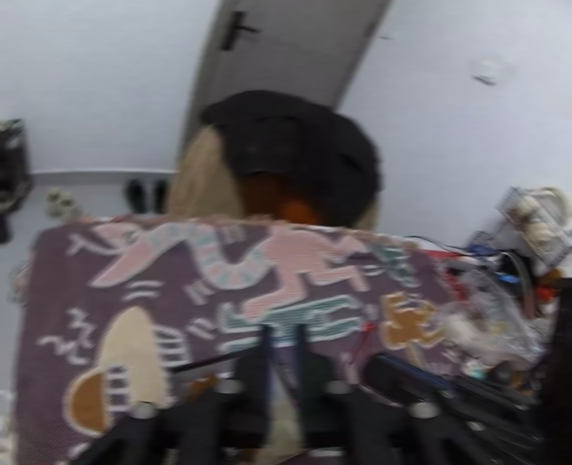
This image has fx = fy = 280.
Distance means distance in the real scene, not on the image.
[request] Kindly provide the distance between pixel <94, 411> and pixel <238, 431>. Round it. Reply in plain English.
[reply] I'd say 0.24 metres.
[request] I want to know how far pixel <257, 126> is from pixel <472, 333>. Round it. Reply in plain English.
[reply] approx 0.60 metres
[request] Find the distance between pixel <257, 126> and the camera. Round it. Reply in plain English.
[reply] Depth: 0.57 metres.
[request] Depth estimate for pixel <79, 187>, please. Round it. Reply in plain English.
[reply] Estimated at 1.36 metres.
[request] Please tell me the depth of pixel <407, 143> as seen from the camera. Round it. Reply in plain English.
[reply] Estimated at 1.19 metres.
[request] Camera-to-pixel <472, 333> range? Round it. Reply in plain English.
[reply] 0.42 metres from the camera.
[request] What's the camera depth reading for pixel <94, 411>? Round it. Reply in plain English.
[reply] I'd estimate 0.18 metres.
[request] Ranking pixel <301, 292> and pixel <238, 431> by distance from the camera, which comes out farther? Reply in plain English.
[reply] Pixel <301, 292> lies farther out.
